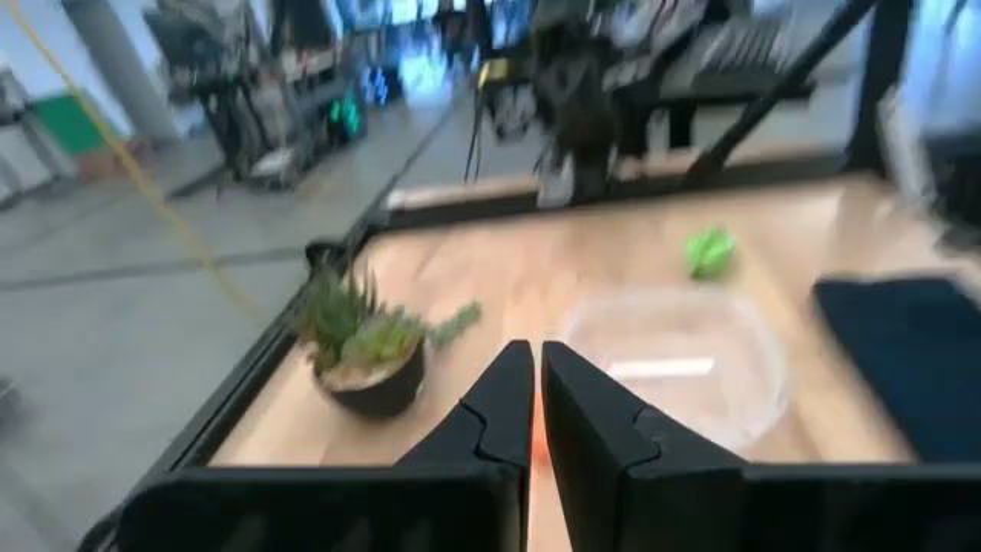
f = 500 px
Operator: How far off are the gripper fingertips from the spiky potted plant @ <370, 339>? (in cm)
Robot: 34
